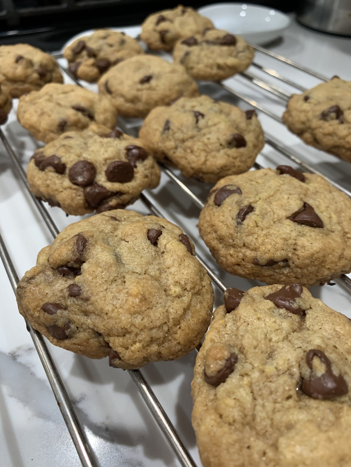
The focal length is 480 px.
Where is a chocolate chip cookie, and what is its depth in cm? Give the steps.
Pixel: (119, 290)
Edge pixels: (19, 282), (212, 297)
Size in pixels = √((212 - 19)² + (297 - 282)²) = 194 px
True size ≈ 6.4 cm
Distance from the camera = focal length × true size / size in pixels = 480 × 6.4 / 194 = 15.8 cm
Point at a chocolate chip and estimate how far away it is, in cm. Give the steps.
Pixel: (287, 298)
Edge pixels: (267, 295), (303, 310)
Size in pixels = √((303 - 267)² + (310 - 295)²) = 39 px
True size ≈ 1.3 cm
Distance from the camera = focal length × true size / size in pixels = 480 × 1.3 / 39 = 16.0 cm
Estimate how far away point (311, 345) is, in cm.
14.4
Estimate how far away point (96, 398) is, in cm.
16.8
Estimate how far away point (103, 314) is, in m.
0.153
